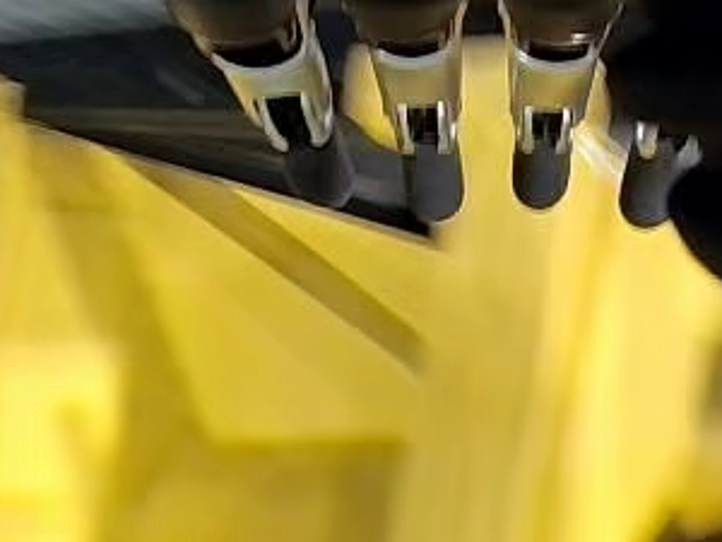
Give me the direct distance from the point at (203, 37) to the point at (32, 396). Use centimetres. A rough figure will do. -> 51 centimetres
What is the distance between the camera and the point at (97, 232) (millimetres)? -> 588 millimetres
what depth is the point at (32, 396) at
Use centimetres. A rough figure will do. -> 57 centimetres
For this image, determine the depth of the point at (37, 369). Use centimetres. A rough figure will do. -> 57 centimetres
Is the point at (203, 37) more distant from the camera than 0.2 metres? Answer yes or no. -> no
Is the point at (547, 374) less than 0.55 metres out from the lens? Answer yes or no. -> yes
